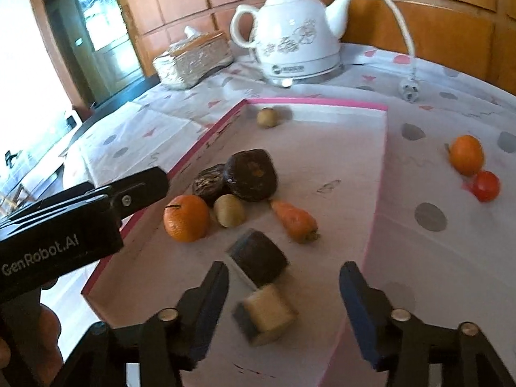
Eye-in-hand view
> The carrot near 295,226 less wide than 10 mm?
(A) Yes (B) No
B
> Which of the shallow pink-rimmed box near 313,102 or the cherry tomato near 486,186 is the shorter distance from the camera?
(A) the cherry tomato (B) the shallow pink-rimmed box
A
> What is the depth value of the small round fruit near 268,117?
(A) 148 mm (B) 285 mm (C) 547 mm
B
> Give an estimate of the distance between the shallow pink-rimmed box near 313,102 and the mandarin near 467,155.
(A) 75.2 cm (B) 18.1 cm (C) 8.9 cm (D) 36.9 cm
B
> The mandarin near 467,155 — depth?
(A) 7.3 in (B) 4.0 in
A
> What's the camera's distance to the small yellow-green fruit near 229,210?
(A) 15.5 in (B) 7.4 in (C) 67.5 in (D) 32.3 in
B
